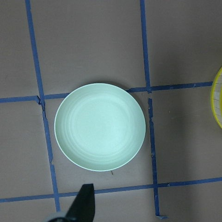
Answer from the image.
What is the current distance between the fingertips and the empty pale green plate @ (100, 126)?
Approx. 0.35 m
